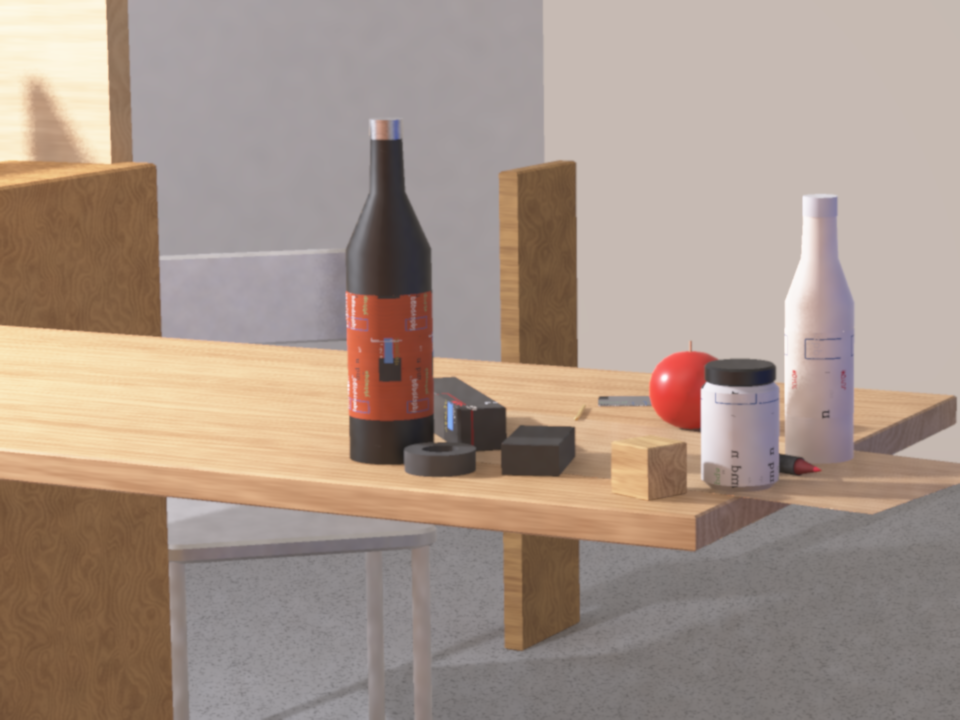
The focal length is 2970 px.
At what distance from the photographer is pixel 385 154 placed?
259.0cm

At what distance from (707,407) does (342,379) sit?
2.221 ft

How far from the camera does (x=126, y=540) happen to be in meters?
4.00

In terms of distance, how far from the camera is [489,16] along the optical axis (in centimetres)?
764.3

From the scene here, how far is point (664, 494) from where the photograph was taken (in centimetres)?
245.6

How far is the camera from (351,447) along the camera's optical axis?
8.639 feet

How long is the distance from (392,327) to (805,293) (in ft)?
1.18

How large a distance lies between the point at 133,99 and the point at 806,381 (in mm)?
4023

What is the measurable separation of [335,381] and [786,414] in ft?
2.00

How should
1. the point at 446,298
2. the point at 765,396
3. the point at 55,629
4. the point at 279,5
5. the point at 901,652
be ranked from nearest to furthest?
the point at 765,396, the point at 55,629, the point at 901,652, the point at 279,5, the point at 446,298

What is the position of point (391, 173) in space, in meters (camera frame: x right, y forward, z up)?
(-0.077, 2.593, 0.163)

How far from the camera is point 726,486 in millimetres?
2474

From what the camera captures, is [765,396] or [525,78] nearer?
[765,396]

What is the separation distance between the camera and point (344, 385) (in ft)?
9.94

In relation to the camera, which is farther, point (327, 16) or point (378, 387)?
point (327, 16)

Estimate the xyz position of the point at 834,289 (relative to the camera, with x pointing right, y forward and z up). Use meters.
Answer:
(0.307, 2.575, 0.061)

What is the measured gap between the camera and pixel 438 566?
6.36m
